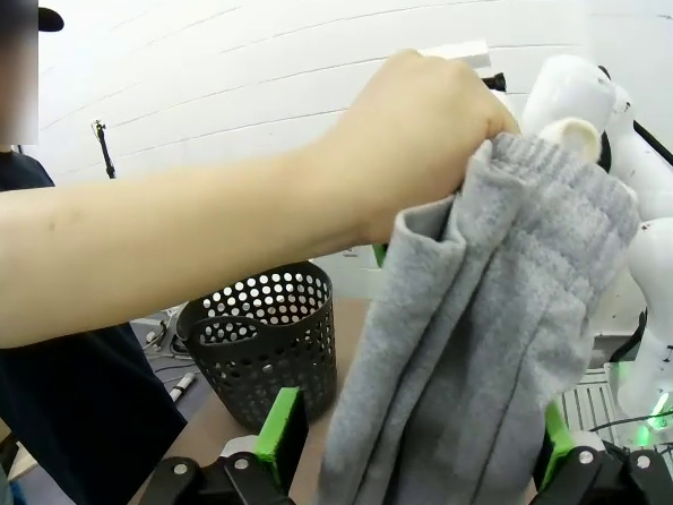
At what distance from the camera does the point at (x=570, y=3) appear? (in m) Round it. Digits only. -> 1.3
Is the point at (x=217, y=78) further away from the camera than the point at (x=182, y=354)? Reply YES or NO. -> NO
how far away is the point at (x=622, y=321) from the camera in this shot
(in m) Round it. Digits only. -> 1.7
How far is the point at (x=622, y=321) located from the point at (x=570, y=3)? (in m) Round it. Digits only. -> 1.5
